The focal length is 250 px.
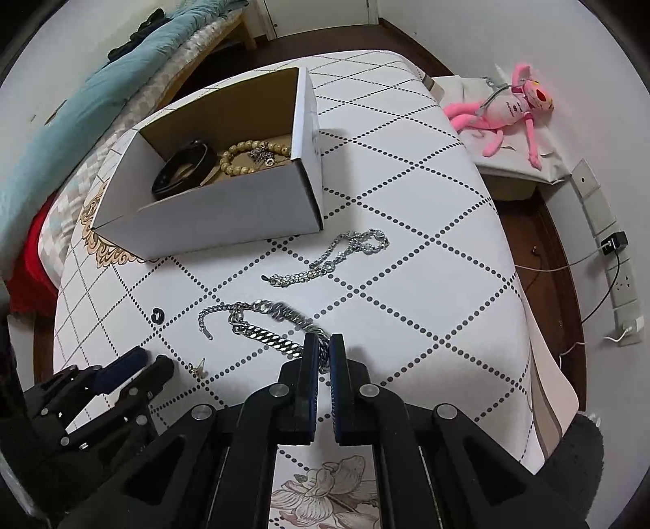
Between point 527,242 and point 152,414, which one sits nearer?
point 152,414

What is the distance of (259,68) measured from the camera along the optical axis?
29.4 cm

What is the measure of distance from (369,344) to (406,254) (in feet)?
0.209

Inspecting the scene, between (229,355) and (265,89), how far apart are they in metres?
0.212

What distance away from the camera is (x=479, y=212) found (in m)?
0.157

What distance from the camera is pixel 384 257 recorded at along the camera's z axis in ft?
0.531

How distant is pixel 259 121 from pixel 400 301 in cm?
19.8

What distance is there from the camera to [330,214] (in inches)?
7.06

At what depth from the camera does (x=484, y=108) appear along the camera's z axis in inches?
17.85

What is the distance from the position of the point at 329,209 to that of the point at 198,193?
0.313 ft

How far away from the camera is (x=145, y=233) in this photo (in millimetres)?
152

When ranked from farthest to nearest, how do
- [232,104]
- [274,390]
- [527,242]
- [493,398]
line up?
1. [527,242]
2. [232,104]
3. [493,398]
4. [274,390]

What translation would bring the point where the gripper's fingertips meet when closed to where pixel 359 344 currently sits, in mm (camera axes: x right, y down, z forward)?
(21, 5, 18)

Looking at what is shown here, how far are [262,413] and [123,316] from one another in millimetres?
217

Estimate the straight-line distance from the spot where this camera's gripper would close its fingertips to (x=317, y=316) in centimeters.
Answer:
3.1

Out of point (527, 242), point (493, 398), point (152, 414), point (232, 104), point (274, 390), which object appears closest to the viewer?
point (274, 390)

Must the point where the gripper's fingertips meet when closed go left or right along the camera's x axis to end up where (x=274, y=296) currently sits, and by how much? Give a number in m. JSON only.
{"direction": "left", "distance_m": 0.034}

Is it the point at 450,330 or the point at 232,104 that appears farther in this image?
the point at 232,104

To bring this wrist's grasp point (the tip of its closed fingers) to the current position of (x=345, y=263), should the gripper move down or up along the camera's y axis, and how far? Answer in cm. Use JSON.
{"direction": "up", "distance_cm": 4.5}

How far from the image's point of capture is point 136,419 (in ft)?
0.305

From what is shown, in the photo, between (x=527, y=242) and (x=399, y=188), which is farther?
(x=527, y=242)

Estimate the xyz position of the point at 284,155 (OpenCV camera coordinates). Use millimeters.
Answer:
(-33, -107, 202)

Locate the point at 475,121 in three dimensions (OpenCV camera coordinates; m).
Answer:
(0.402, -0.409, 0.475)

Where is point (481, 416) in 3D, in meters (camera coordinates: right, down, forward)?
(0.100, 0.088, 0.117)

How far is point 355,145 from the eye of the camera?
0.198 meters

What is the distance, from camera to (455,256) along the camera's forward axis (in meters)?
0.152

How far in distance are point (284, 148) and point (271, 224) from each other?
87mm
